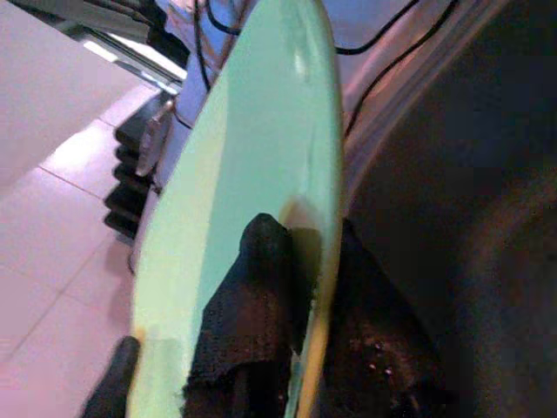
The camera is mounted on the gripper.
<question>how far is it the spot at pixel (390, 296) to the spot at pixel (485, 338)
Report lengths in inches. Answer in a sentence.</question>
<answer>The actual distance between the spot at pixel (390, 296) and the spot at pixel (485, 338) is close to 13.0 in.</answer>
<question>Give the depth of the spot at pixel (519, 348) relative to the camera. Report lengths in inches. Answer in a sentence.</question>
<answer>The distance from the camera to the spot at pixel (519, 348) is 12.1 in.</answer>
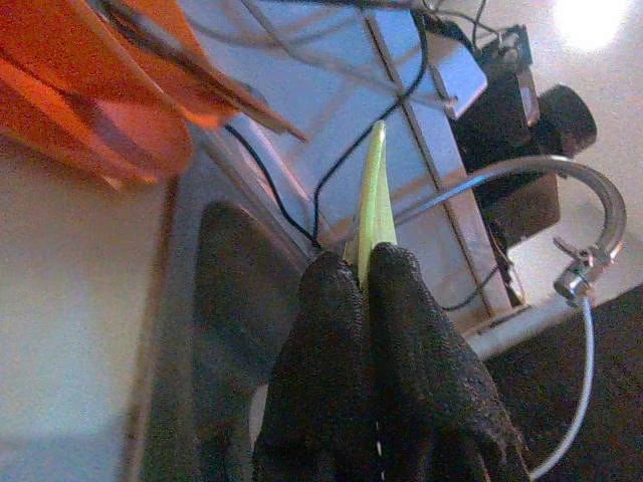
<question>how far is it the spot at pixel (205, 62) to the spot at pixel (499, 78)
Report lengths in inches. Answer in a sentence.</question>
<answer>The actual distance between the spot at pixel (205, 62) and the spot at pixel (499, 78) is close to 17.9 in.</answer>
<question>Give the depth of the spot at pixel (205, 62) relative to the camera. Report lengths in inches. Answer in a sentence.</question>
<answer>The distance from the camera to the spot at pixel (205, 62) is 10.0 in.</answer>
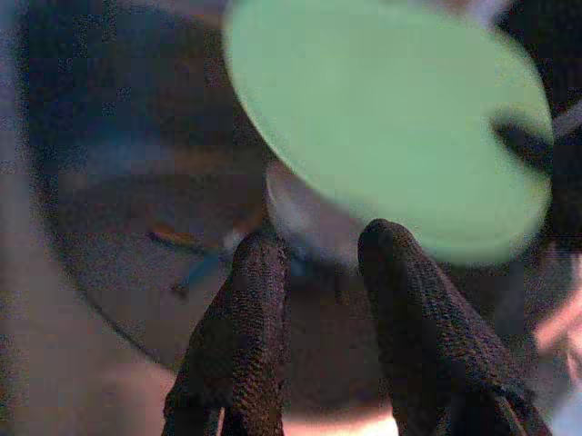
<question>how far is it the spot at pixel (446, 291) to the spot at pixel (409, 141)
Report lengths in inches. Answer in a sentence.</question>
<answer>The actual distance between the spot at pixel (446, 291) and the spot at pixel (409, 141) is close to 6.5 in.</answer>
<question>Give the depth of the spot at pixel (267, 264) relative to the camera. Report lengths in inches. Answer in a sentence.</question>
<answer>The distance from the camera to the spot at pixel (267, 264) is 3.2 in.</answer>
